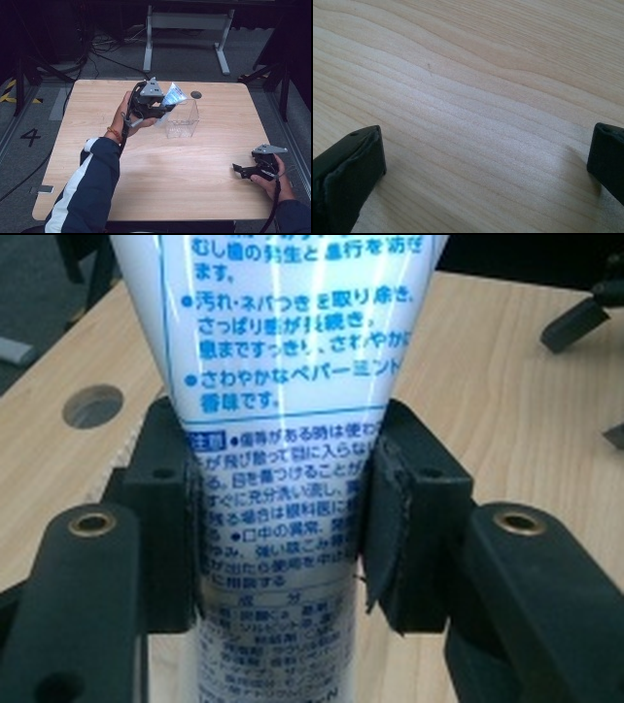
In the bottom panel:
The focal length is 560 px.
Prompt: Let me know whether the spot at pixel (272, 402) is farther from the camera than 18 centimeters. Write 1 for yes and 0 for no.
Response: 0

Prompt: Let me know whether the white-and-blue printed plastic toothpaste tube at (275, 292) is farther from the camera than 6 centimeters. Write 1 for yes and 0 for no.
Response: 1

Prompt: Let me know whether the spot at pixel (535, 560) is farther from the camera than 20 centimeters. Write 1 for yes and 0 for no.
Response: 0

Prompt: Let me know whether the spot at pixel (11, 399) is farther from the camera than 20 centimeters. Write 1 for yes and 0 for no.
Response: 1

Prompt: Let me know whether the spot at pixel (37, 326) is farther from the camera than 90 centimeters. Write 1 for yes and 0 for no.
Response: 1

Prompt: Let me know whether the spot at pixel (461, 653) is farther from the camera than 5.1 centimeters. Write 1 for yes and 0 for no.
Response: 1

